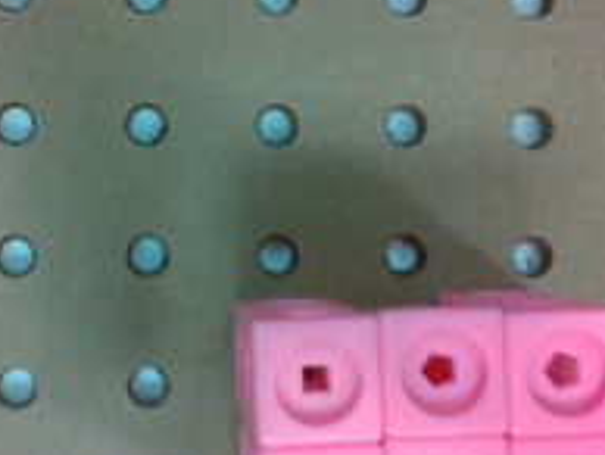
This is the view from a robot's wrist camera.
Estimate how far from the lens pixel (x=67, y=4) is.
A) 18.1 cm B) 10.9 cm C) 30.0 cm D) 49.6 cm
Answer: A
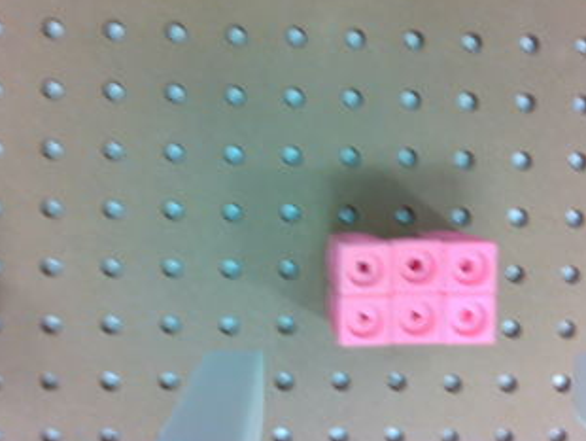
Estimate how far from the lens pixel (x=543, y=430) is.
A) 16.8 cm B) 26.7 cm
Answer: B
